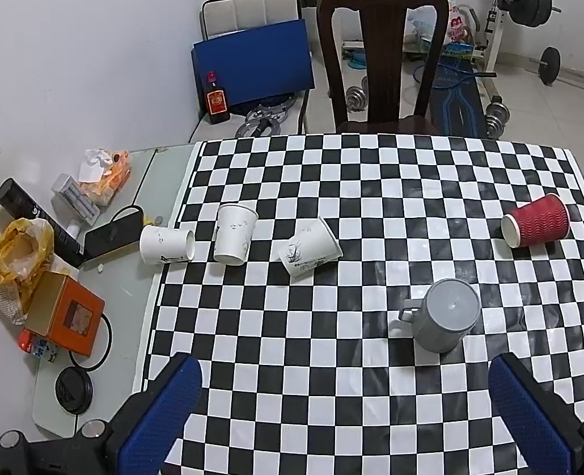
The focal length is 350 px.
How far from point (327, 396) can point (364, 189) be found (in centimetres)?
38.4

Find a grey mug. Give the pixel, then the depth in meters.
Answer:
[445,315], 0.406 meters

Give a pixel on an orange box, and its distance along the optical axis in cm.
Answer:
(66, 315), 51.1 cm

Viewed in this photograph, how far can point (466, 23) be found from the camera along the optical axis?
1.717 meters

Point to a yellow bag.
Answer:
(16,254)

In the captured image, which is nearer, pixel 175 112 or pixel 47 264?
pixel 47 264

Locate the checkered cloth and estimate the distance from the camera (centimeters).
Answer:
[317, 412], 46.1 centimeters

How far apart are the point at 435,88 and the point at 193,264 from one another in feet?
5.438

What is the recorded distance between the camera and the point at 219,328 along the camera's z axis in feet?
1.826

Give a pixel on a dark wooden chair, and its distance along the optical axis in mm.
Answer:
(379, 55), 1027 mm

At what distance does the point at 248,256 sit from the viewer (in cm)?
61.8

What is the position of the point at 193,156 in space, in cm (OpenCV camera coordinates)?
(-23.4, -18.8, 78.4)

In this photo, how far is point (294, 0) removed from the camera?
3.690 feet

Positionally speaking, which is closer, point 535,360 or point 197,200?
point 535,360

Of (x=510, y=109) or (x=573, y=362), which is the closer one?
(x=573, y=362)

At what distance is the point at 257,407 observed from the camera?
47.8cm

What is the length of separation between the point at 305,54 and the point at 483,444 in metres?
1.351

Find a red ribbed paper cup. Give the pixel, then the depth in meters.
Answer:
(536,219), 0.488 meters

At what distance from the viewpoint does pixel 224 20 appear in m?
1.217

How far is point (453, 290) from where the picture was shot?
0.422 m

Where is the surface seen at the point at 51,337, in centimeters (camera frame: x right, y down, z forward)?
(-41.8, 16.1, 47.4)

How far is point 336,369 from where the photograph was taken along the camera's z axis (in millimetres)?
491

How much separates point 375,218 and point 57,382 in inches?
27.24
